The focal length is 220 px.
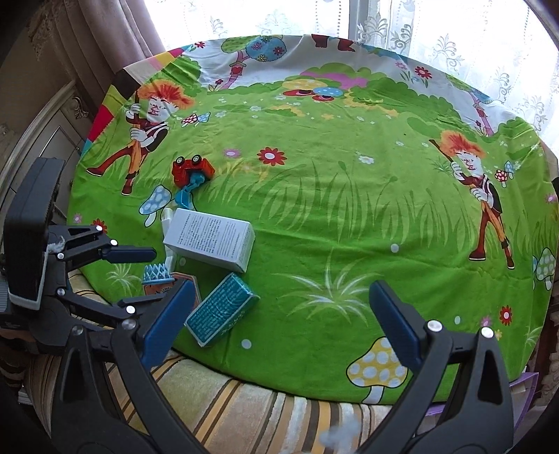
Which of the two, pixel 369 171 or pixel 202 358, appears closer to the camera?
pixel 202 358

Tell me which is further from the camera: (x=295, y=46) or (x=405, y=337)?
(x=295, y=46)

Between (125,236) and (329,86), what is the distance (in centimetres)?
44.1

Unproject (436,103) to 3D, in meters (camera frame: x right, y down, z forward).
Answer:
(0.329, -0.242, 0.323)

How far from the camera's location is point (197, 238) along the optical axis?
190mm

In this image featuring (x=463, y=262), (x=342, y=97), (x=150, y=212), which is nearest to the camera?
(x=463, y=262)

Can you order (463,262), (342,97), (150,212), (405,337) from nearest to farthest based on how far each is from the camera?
(405,337) < (463,262) < (150,212) < (342,97)

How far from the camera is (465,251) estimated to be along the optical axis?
0.191 m

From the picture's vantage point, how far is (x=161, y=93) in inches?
13.43

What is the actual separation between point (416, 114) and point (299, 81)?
0.244 meters

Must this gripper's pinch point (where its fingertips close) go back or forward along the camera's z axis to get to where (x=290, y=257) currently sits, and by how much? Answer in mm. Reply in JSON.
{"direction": "forward", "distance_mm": 83}

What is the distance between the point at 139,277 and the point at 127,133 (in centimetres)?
27.3

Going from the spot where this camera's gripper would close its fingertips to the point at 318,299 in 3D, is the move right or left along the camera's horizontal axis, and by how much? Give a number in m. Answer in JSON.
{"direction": "right", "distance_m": 0.032}

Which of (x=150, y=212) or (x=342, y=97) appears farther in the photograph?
(x=342, y=97)

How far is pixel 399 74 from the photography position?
342 millimetres

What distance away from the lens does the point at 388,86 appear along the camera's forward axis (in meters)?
0.345

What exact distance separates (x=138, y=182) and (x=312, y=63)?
437 mm

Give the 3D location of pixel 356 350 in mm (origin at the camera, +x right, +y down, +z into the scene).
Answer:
(69, 124, 164)

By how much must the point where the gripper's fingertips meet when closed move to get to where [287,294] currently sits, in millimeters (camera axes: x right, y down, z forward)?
(3, 37, 66)

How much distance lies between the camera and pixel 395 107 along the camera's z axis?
0.324 m

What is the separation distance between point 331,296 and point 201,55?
1.944 feet

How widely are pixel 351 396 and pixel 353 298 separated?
102 mm

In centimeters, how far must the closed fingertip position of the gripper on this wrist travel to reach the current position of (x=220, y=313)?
7.9

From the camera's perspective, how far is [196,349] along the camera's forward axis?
17.5 cm

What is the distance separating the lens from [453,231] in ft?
0.674

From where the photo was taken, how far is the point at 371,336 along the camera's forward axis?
0.552ft

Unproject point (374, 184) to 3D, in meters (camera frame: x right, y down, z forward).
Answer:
(0.113, -0.040, 0.245)
